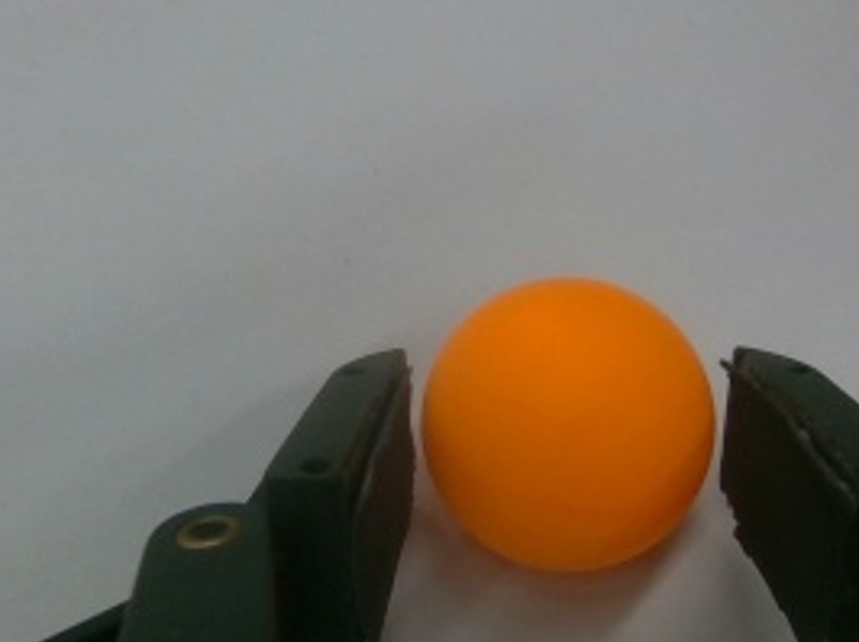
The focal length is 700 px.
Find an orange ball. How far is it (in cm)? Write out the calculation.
Pixel: (569, 401)
Edge pixels: (424, 424), (715, 424)
Size in the image = 715 − 424 = 291 px
Physical size ≈ 3.3 cm
Depth = focal length × physical size ÷ size in the image = 700 × 3.3 ÷ 291 = 7.9 cm
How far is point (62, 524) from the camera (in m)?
0.101
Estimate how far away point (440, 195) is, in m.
0.147
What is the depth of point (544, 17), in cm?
18.9
